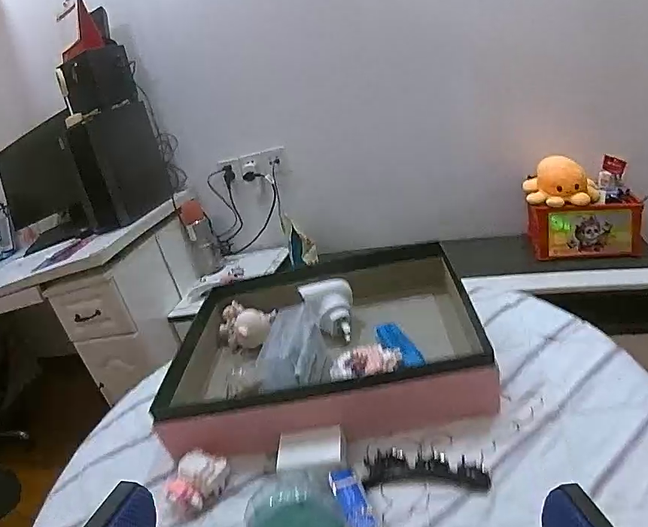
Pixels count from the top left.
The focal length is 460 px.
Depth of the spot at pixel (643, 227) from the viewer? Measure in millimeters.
1267 mm
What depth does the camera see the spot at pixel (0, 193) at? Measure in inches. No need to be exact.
73 in
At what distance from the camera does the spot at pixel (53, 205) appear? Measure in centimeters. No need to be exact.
157 cm
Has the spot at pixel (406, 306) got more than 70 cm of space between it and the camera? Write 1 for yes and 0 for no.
0
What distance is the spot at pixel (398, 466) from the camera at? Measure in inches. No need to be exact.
12 in
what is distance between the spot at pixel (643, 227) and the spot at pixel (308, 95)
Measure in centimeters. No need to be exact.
116 cm
